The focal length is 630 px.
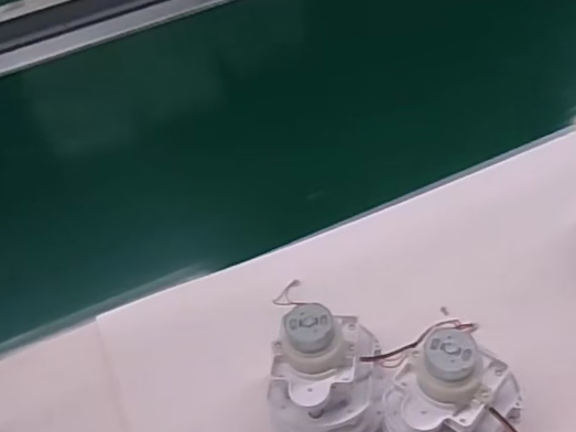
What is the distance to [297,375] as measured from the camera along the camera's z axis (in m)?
0.313

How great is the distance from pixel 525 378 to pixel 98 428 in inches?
10.18

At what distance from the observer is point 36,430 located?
1.244 ft

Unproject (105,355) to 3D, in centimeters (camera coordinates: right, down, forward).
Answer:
(-11.7, 9.2, 40.3)

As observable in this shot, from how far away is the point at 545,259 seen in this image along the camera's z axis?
41.6 centimetres

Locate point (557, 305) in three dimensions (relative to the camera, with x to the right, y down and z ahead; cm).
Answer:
(17.3, 5.9, 39.1)

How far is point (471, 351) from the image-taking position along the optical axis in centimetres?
28.1

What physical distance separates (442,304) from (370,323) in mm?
50

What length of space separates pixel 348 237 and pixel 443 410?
181mm

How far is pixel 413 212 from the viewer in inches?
18.09

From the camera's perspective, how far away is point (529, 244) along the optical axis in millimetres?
425

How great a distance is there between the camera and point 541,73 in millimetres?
1491

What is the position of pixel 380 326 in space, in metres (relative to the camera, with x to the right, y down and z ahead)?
(0.060, 0.072, 0.394)

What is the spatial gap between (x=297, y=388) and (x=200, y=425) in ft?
0.332

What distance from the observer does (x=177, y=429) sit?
378 mm

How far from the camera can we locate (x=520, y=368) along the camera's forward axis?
36.1cm
